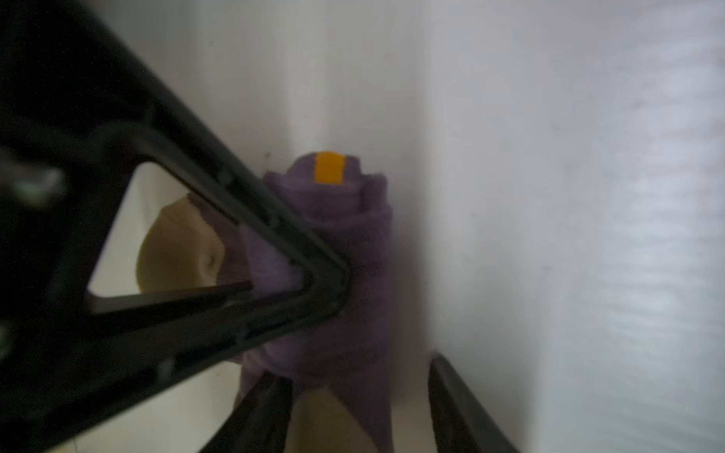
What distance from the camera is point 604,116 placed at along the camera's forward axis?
0.066 metres

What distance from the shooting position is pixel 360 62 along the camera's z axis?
0.093 m

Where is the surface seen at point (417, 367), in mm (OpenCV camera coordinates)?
(22, 51, 102)

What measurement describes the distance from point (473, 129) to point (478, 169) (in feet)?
0.038

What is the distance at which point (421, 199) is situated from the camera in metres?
0.091

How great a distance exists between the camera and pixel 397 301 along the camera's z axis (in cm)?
10.2

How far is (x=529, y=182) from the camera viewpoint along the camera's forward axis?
0.075 metres

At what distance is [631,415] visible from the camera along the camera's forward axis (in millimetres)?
73

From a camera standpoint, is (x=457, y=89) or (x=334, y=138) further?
(x=334, y=138)

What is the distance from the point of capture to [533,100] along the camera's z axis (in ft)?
0.236

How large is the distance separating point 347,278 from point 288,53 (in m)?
0.091

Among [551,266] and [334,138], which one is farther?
[334,138]

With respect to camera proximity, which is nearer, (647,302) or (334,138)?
(647,302)

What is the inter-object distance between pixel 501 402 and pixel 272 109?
0.139 meters

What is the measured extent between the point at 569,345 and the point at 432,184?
2.39 inches

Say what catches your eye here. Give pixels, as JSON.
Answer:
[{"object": "purple sock", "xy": [364, 241]}]

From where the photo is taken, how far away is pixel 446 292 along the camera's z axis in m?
0.093

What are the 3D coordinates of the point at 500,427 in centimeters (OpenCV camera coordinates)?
(4.8, 6.5, 9.1)
